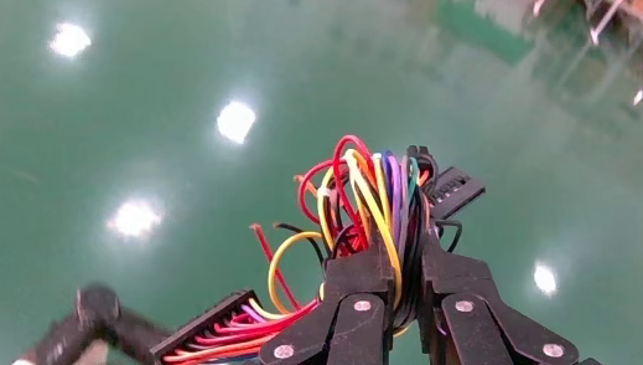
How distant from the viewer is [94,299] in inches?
16.50

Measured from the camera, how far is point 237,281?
1.71m

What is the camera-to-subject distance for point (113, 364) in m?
0.45

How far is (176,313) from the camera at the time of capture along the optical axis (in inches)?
60.21

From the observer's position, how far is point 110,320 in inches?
16.43
